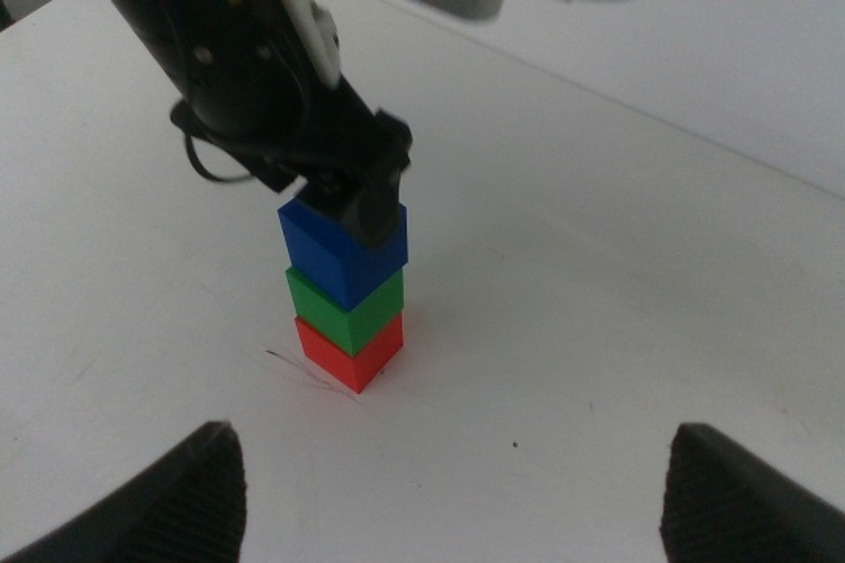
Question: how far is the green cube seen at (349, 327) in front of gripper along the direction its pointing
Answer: That'd be 11.0 inches.

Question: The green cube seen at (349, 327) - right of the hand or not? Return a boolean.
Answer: False

